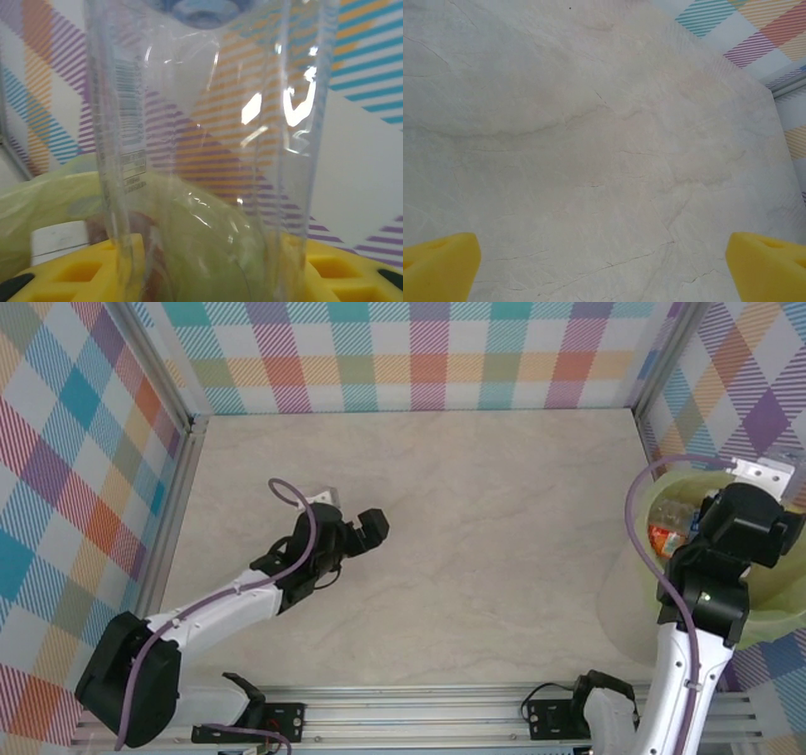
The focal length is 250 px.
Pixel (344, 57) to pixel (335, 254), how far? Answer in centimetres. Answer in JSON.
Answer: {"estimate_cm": 13.4}
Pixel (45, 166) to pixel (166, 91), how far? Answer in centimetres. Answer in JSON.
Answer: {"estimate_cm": 42.9}
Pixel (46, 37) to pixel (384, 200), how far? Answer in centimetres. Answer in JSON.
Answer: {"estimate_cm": 44.8}
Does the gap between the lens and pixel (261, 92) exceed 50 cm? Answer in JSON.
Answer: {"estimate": false}
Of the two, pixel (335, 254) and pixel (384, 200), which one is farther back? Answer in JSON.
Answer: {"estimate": "pixel (384, 200)"}
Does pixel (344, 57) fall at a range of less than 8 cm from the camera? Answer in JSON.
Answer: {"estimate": false}
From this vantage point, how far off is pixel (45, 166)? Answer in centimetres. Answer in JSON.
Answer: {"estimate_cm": 51.5}
